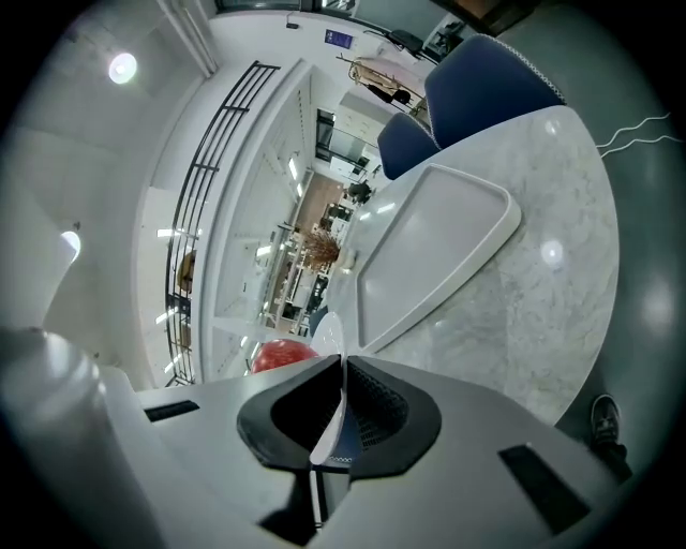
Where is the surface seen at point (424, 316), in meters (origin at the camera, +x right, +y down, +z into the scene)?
(0.119, 0.056, 0.221)

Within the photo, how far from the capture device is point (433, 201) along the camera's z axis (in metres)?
0.268

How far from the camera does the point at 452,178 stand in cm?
23.1

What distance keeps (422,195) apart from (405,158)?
46.9cm

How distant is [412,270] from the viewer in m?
0.278

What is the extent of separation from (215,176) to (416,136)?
2858 mm

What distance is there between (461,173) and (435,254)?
15.2 centimetres

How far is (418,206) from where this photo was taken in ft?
1.018

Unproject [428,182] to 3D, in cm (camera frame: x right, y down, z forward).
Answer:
(18.1, -20.6, 29.7)

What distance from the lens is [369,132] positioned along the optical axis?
2877 mm

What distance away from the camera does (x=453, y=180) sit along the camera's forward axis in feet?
0.748

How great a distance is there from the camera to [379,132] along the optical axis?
2750 millimetres

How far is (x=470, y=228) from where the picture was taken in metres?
0.181

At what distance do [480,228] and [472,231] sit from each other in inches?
0.52

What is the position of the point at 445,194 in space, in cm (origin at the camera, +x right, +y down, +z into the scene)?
(17.9, -14.8, 24.1)

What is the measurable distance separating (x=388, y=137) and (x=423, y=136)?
203 millimetres

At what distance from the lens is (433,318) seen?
0.207m
